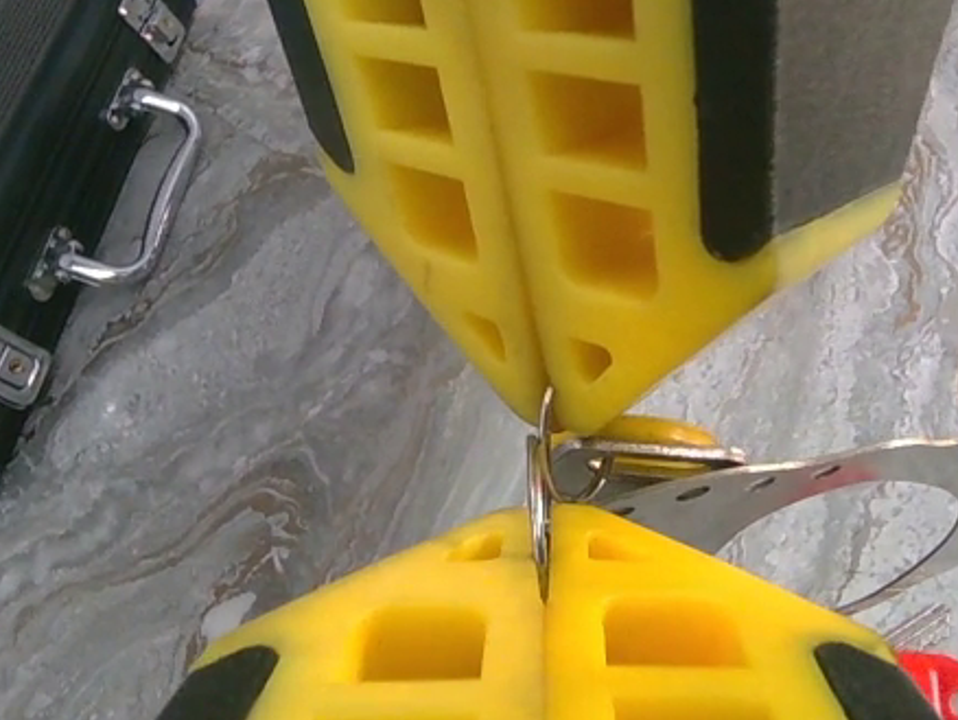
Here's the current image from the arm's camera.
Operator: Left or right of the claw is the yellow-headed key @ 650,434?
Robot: right
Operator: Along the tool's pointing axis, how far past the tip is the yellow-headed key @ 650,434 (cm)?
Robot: 2.0 centimeters
